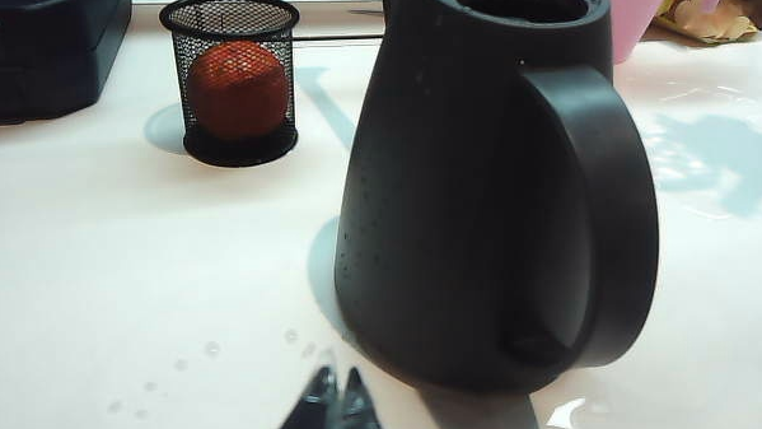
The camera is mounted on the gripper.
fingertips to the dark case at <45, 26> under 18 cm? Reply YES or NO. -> NO
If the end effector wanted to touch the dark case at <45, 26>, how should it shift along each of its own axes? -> left 24.1 cm, down 3.8 cm and forward 34.0 cm
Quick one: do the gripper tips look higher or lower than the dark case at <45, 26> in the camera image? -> lower
